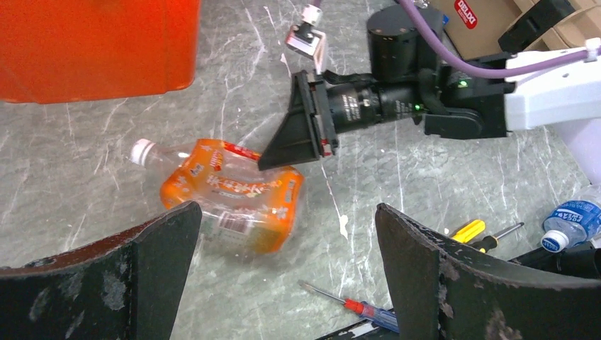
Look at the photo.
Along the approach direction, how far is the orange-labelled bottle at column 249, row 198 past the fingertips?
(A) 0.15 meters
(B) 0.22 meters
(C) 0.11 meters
(C)
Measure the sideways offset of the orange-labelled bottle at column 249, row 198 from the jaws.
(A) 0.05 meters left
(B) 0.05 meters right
(A)
